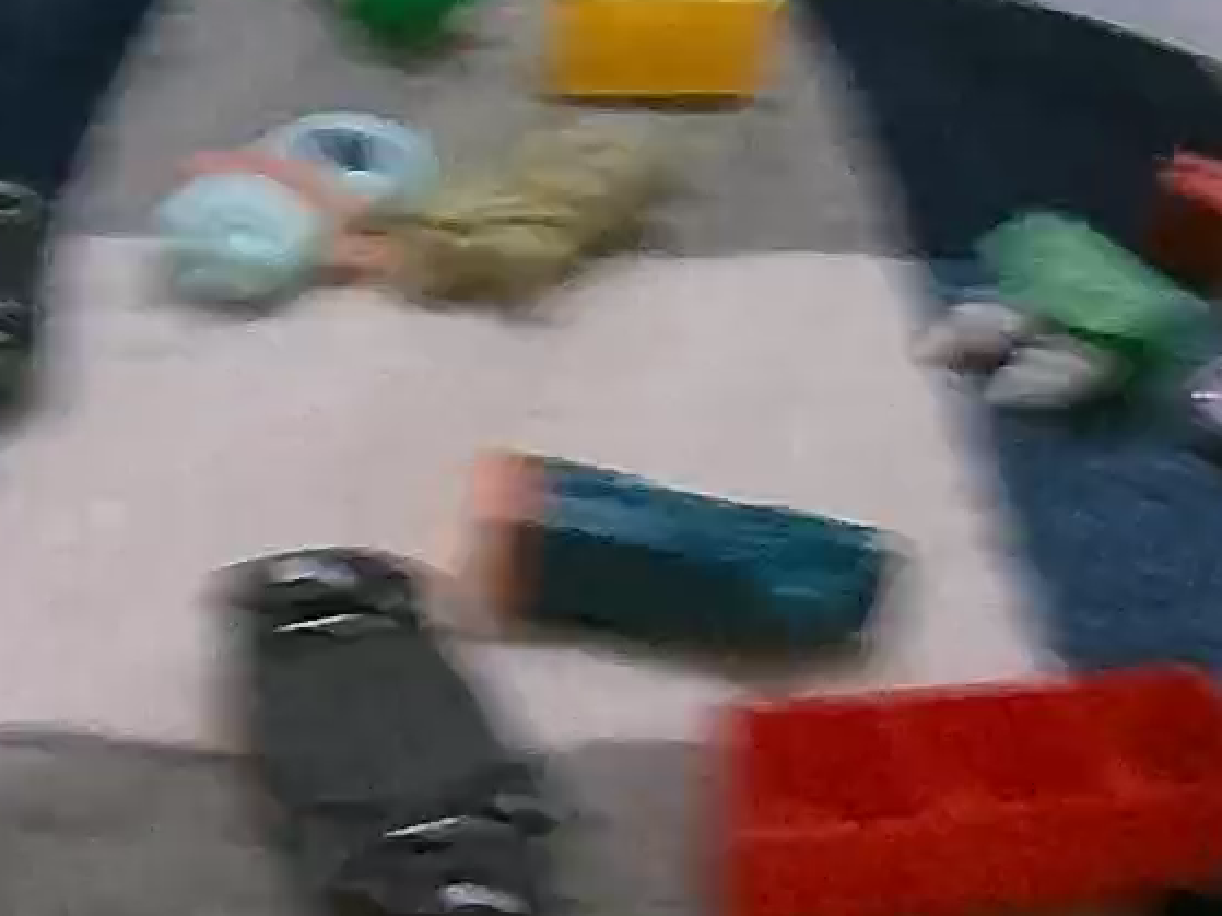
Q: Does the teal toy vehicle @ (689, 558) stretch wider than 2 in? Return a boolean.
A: False
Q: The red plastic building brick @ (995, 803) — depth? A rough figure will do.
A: Approximately 21 cm
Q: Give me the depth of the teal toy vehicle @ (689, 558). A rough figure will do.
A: Approximately 23 cm
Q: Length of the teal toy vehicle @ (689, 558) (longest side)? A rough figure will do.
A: Approximately 6 cm
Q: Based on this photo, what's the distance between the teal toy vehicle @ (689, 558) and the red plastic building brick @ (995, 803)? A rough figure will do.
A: Approximately 6 cm
